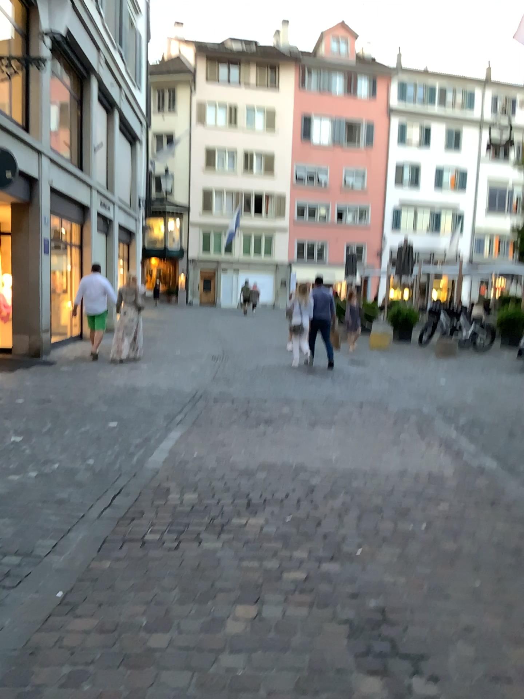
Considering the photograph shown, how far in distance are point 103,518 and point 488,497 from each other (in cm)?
245

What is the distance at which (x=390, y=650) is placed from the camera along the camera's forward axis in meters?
2.22

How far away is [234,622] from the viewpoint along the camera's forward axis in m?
2.40

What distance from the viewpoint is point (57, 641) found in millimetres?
2271

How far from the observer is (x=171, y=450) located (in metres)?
4.99

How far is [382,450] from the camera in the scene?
4.78 meters

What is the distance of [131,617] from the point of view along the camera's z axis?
2.44 m

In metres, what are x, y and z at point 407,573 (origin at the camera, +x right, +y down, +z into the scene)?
(0.71, 1.13, 2.84)

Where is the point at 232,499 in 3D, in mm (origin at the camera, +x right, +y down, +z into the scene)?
(-190, 1037, 3834)

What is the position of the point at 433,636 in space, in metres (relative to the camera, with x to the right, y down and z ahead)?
(0.69, 1.18, 2.34)

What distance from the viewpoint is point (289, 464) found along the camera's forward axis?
14.9 feet

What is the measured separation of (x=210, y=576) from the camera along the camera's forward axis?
2799 mm

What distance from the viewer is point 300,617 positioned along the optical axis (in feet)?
8.04

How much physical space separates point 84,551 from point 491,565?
7.01 ft

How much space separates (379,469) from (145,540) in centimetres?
188

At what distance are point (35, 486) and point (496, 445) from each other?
139 inches
